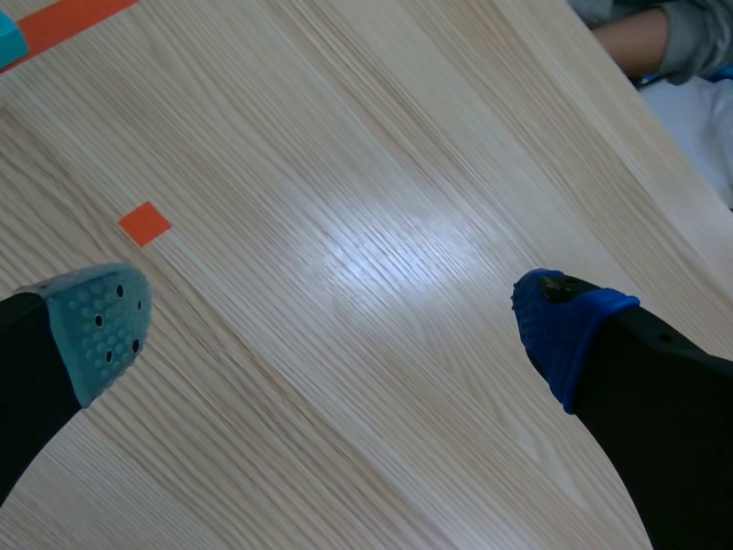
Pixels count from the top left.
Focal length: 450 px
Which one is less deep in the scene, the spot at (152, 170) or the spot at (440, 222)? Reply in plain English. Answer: Going with the spot at (152, 170).
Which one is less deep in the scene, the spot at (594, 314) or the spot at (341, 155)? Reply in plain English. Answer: Going with the spot at (594, 314).
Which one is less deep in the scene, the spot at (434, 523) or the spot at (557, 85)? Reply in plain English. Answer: Going with the spot at (434, 523).
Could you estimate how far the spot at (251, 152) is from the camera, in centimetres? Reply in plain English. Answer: I'd say 27.5 cm.
